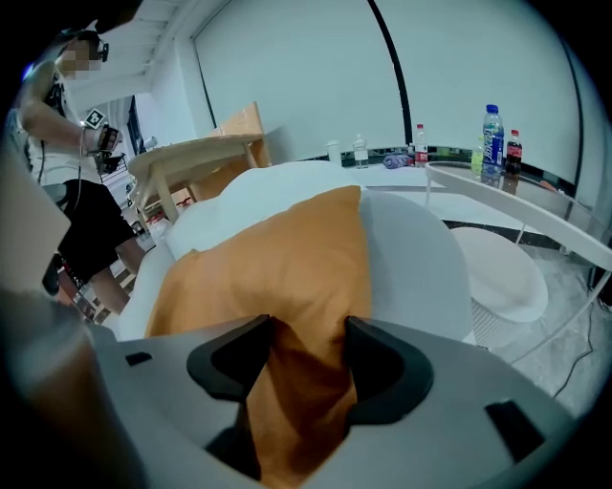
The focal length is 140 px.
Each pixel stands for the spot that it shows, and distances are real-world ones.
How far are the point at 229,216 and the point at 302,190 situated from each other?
0.240 m

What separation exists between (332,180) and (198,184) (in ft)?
5.747

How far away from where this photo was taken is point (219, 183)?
1191mm

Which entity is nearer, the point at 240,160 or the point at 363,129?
the point at 363,129

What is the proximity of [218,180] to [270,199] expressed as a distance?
1214mm

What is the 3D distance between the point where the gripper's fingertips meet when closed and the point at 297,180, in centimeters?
30.8

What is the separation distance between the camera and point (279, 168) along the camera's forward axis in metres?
0.366

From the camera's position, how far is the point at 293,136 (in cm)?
96.1

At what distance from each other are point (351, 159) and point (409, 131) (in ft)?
1.451

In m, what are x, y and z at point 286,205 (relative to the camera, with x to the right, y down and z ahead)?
(-0.052, -0.093, 0.329)

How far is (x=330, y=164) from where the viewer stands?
0.312 m

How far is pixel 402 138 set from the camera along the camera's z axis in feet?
2.225

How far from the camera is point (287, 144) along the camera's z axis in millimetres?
1022

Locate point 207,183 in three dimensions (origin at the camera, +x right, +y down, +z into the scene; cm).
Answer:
(-104.1, -64.2, 125.6)

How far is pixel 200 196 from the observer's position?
1440 millimetres

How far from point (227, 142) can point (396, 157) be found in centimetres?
92.3

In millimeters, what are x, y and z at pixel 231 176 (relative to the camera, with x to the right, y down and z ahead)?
(-651, -592, 1077)

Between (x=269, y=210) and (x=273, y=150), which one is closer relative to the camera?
(x=269, y=210)

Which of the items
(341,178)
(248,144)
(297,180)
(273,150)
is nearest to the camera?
(341,178)

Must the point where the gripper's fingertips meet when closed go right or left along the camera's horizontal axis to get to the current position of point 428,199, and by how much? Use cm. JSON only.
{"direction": "right", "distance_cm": 41.6}

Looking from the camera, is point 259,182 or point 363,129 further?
point 363,129

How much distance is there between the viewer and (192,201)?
1372 mm

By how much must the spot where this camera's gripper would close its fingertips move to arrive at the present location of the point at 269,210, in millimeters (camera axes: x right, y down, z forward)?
(-92, -141, 244)

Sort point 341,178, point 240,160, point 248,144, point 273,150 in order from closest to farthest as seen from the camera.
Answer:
point 341,178 < point 248,144 < point 240,160 < point 273,150

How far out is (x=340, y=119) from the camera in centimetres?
76.8

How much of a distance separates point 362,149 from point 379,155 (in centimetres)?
20.1
